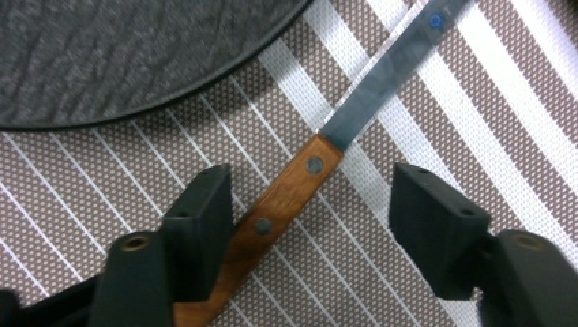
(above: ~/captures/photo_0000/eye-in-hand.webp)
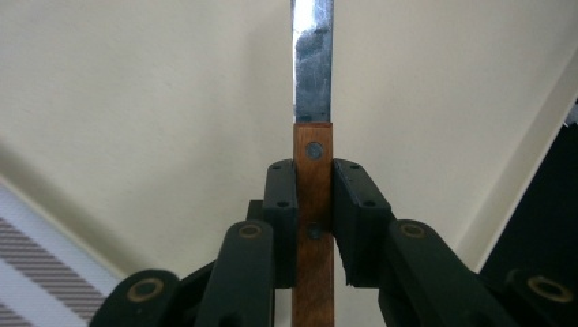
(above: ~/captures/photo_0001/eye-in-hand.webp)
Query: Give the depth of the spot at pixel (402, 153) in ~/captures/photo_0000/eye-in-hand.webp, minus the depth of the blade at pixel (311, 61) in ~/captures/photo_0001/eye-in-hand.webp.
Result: 3.3 centimeters.
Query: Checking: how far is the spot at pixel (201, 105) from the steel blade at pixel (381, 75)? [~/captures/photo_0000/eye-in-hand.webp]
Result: Approximately 7.5 centimeters.
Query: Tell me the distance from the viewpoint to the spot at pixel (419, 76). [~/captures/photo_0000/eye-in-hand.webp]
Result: Approximately 12.5 centimeters.
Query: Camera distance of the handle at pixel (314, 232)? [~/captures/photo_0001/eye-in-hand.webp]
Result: Approximately 9.5 centimeters.
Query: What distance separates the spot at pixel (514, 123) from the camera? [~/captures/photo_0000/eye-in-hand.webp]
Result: Approximately 12.8 centimeters.
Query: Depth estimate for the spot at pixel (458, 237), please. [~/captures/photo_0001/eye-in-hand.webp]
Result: Approximately 17.9 centimeters.
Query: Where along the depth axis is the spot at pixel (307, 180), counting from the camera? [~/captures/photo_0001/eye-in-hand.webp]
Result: Approximately 9.3 centimeters.
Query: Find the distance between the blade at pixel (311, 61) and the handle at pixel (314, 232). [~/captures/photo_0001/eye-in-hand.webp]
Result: Approximately 5.4 centimeters.
